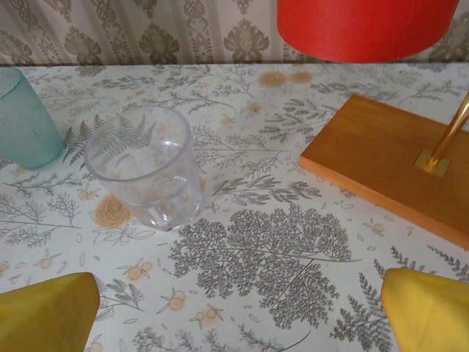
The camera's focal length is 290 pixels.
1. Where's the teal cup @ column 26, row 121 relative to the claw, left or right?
Should be left.
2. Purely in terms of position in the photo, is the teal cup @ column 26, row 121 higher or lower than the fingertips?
The teal cup @ column 26, row 121 is higher in the photo.
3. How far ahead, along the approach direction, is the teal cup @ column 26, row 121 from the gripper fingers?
22.3 centimeters more.
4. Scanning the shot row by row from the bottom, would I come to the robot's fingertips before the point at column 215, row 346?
No.
